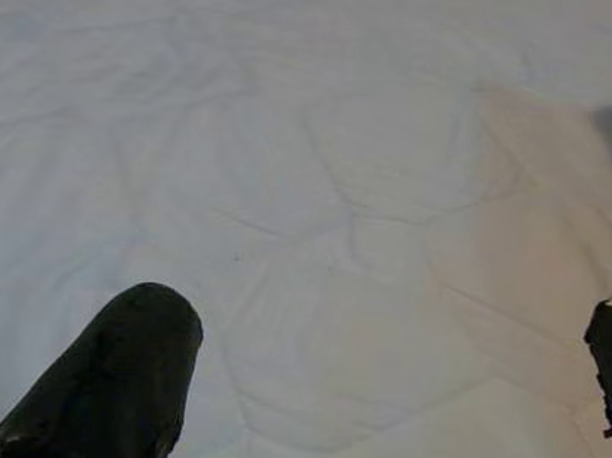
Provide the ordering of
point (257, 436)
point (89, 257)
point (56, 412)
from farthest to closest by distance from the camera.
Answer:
1. point (89, 257)
2. point (257, 436)
3. point (56, 412)

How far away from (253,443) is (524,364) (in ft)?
0.413

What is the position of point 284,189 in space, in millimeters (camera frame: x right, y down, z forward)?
(-11, -21, 334)

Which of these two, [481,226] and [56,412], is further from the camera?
[481,226]

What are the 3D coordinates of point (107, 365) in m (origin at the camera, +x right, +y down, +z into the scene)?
(-0.025, 0.017, 0.075)

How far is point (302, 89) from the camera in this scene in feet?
1.293

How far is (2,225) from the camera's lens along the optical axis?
1.031ft

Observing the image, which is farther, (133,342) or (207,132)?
(207,132)

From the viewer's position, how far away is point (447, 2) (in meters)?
0.474

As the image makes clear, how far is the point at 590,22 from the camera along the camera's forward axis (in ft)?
1.510

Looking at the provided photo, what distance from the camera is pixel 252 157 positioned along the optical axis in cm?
35.1

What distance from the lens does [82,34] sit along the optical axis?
0.428m

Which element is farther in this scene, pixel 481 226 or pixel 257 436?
pixel 481 226

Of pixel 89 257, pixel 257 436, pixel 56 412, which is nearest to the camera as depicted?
pixel 56 412

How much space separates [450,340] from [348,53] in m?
0.232

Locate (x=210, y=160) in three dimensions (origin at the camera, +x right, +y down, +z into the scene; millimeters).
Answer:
(-54, -38, 349)

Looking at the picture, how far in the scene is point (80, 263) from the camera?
0.982ft

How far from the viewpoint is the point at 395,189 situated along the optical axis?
33.5 cm

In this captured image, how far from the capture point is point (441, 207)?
327mm

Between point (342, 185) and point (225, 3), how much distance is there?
0.670 feet

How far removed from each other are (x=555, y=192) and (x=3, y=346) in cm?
29.3

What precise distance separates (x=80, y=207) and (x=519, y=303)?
0.230 metres

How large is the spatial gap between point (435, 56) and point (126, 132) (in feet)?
0.702
